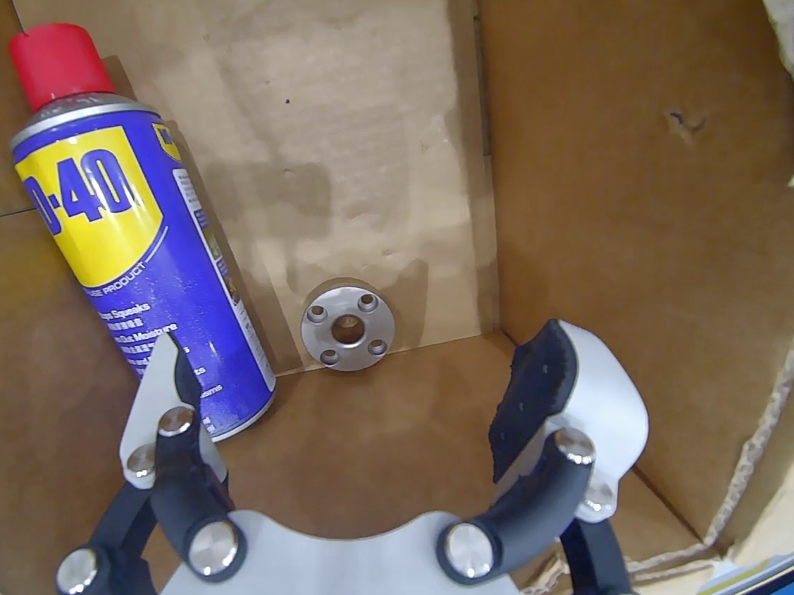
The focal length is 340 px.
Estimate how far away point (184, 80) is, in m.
0.16
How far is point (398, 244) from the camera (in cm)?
20.0
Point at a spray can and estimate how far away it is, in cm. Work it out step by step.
Position in the image: (136, 240)
Opposite edges: (23, 31), (249, 426)
Apparent size = sqrt((249 - 23)^2 + (426 - 31)^2) = 455 px
True size ≈ 19.4 cm
Distance = focal length * true size / apparent size = 340 * 19.4 / 455 = 14.5 cm
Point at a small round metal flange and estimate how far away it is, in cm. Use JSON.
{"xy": [346, 332], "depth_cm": 20.5}
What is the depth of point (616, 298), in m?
0.11
